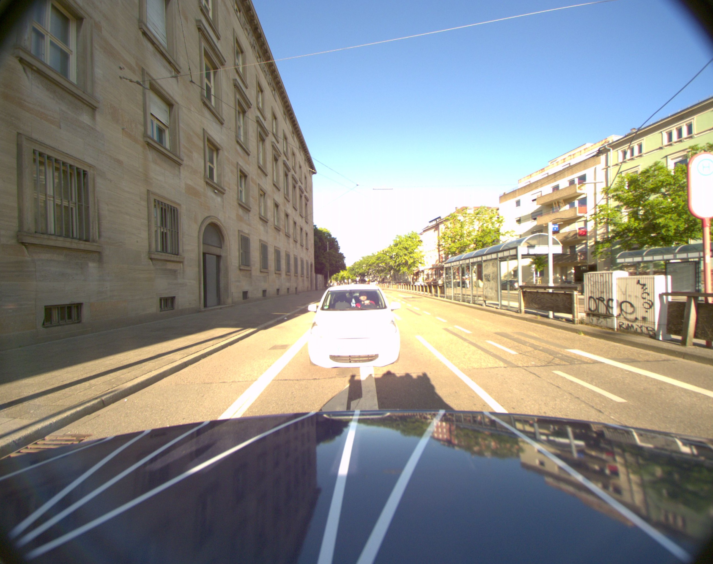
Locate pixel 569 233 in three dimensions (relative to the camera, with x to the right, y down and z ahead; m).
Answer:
(25.95, -6.33, 30.73)

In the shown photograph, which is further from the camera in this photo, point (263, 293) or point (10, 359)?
point (263, 293)

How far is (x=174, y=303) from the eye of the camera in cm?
1009

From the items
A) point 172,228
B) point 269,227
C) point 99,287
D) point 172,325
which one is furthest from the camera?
point 269,227

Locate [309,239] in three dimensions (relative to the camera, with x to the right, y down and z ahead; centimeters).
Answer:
(-721, -673, 3704)

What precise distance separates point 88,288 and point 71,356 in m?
2.38

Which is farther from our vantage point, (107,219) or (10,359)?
(107,219)

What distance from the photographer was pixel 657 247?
20.7 m

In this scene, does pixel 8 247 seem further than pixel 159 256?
No

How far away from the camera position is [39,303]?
5.84 meters

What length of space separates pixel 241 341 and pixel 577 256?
123 feet

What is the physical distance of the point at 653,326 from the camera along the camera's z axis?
524cm

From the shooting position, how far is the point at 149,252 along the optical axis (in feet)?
29.1

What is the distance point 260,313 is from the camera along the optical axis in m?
13.0

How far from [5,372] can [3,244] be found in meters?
2.76

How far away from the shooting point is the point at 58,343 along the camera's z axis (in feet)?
20.2

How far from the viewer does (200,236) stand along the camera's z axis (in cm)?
1171

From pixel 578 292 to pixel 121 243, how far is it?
13534 mm

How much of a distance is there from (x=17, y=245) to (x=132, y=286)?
2983mm

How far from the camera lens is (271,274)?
21.2 m

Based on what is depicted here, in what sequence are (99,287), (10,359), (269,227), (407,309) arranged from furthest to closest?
1. (269,227)
2. (407,309)
3. (99,287)
4. (10,359)

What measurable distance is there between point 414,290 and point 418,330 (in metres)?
20.0

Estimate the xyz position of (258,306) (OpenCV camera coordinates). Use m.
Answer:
(-6.20, 1.38, 15.64)
